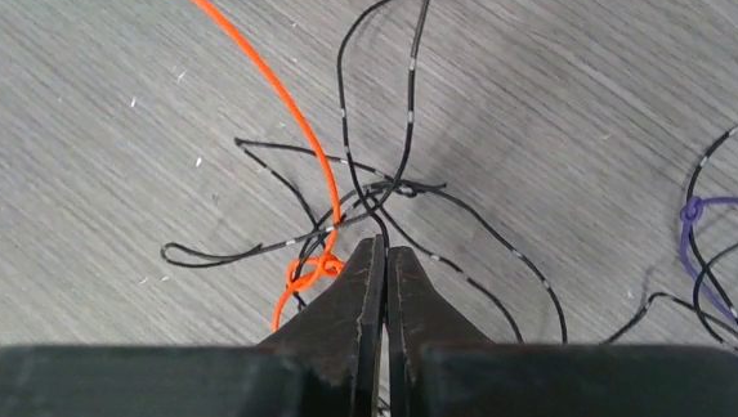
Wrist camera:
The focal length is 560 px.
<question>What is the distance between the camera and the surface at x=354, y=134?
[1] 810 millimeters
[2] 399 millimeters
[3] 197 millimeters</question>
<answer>[3] 197 millimeters</answer>
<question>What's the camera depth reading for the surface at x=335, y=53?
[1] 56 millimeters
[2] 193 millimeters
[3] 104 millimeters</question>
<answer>[2] 193 millimeters</answer>
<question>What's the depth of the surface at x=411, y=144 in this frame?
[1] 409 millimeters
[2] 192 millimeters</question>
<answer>[2] 192 millimeters</answer>
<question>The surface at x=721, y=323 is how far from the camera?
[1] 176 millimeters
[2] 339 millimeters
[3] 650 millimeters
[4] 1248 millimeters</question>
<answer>[1] 176 millimeters</answer>
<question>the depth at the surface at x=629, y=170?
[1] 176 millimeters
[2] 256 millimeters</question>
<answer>[1] 176 millimeters</answer>
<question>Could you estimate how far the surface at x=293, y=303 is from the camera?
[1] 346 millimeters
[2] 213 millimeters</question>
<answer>[2] 213 millimeters</answer>
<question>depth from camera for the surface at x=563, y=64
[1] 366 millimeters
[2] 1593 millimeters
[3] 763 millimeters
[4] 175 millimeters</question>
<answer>[4] 175 millimeters</answer>
